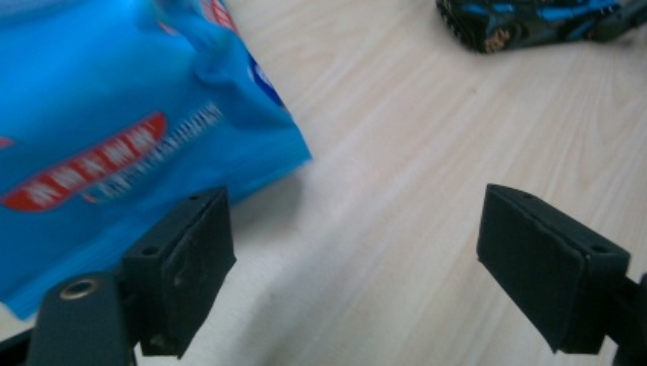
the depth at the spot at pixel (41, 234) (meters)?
Its depth is about 0.105 meters.
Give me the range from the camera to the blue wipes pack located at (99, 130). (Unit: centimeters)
It's about 9.8 centimeters away.
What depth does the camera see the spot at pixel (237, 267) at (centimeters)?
The spot at pixel (237, 267) sits about 14.5 centimeters away.
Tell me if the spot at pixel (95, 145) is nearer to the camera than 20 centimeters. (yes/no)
Yes.
